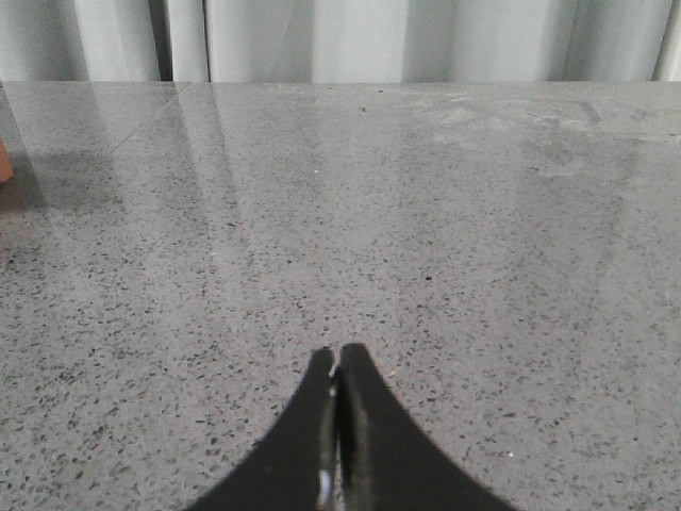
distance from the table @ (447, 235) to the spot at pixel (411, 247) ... 2.7 cm.
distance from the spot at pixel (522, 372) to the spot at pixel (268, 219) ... 17.7 cm.
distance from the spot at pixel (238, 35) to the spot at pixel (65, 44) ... 23.1 cm.
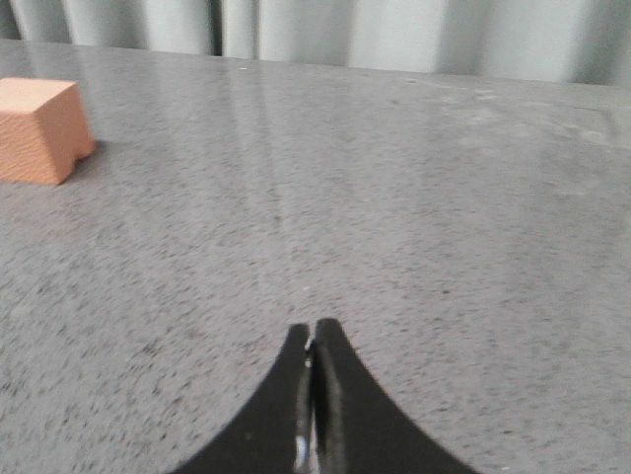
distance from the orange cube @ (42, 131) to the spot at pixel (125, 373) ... 20.4 cm.
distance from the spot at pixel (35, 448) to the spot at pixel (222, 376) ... 8.0 cm.
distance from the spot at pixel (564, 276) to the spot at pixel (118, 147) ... 35.9 cm.
